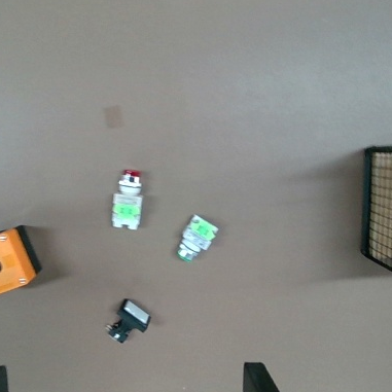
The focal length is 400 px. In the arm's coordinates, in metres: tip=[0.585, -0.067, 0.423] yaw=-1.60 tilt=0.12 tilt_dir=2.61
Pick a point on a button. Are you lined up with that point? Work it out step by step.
Button: pixel (129, 200)
Where the gripper would land: (163, 209)
Gap right in the image ~ -0.047 m
Gap up in the image ~ 0.017 m
Image right, in the arm's axes = (cos(yaw), sin(yaw)) = (cos(-1.60), sin(-1.60)) = (-0.029, -1.000)
Image up, in the arm's axes = (-sin(yaw), cos(yaw)) = (1.000, -0.029)
Move = gap right * image right + gap up * image up = -0.047 * (-0.029, -1.000) + 0.017 * (1.000, -0.029) = (0.018, 0.047) m
Target = tip + move = (0.585, -0.067) + (0.018, 0.047) = (0.603, -0.020) m
Length of the move = sqrt(0.018**2 + 0.047**2) = 0.050 m
Lined up (within 0.02 m)? 0.050 >= 0.02, so no
